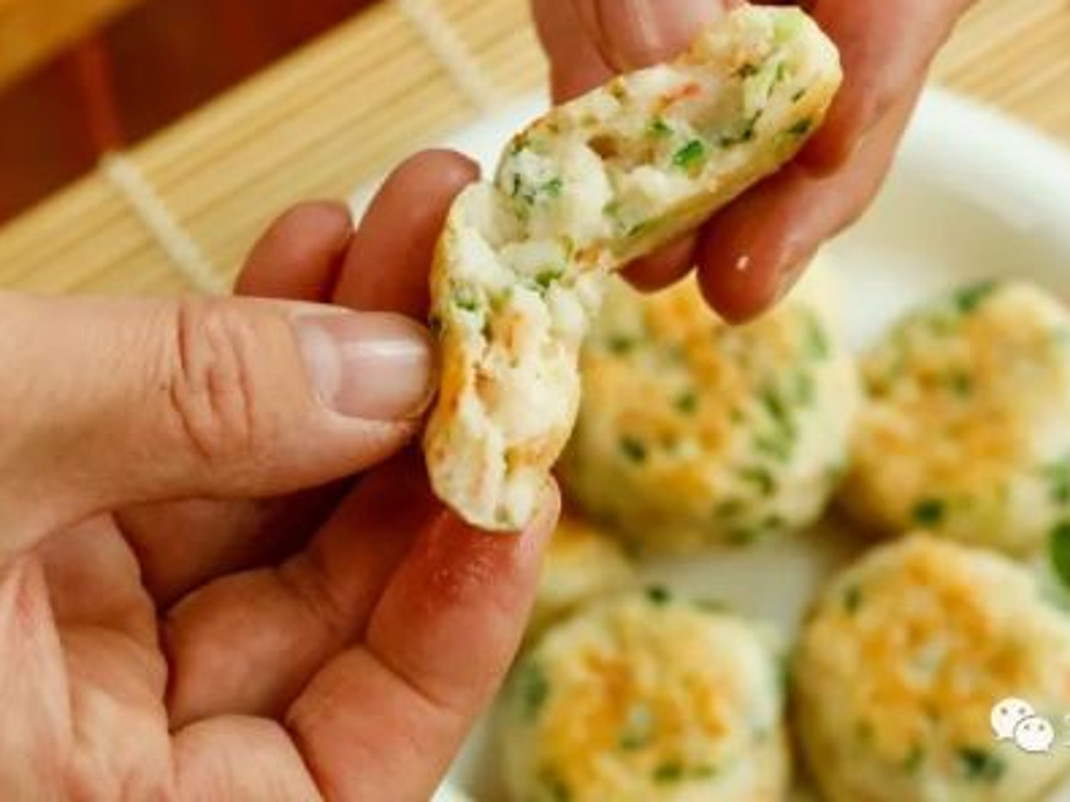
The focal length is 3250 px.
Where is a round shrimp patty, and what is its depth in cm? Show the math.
Location: (708, 421)
Endpoints: (572, 437), (857, 402)
Size in pixels = sqrt((857 - 572)^2 + (437 - 402)^2) = 287 px
Real size ≈ 4.2 cm
Distance = focal length * real size / size in pixels = 3250 * 4.2 / 287 = 47.6 cm
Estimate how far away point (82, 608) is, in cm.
39.4
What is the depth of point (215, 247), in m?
0.532
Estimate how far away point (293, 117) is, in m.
0.546
